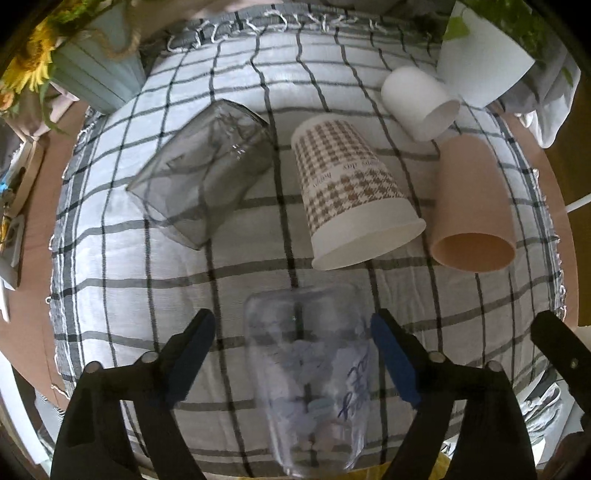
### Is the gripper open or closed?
The gripper is open, with a wide gap between its two fingers.

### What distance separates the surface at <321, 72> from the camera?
21.2 cm

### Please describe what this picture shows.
The picture shows a dark two-fingered gripper above a table, where several cups of different colours and materials lie on a fringed cloth, with plants at the upper corners.

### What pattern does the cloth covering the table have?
The cloth has a checked pattern of dark lines on a pale background.

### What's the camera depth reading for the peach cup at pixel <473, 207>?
11.4 cm

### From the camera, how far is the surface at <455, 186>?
13.1 cm

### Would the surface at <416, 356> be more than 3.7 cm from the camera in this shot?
yes

